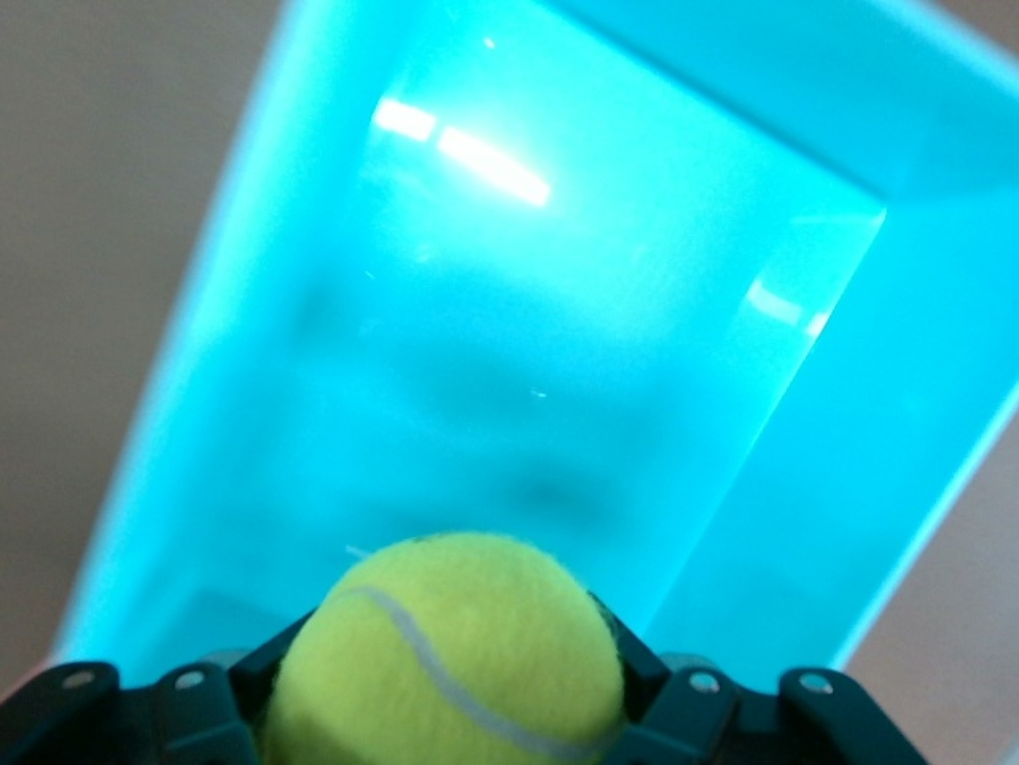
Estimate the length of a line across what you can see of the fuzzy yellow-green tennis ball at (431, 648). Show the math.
Actual span ≈ 5.9 cm
Opposite edges: (290, 648), (615, 648)
Span in the image = 615 - 290 = 325 px
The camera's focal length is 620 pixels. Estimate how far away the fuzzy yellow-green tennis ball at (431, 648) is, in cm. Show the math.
Distance from the camera = focal length * actual span / span in the image = 620 * 5.9 / 325 = 11.3 cm
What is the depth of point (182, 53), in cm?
23.1
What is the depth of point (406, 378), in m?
0.270
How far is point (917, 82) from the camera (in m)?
0.182
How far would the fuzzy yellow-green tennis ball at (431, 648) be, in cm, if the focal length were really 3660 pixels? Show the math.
Distance from the camera = focal length * actual span / span in the image = 3660 * 5.9 / 325 = 66.4 cm
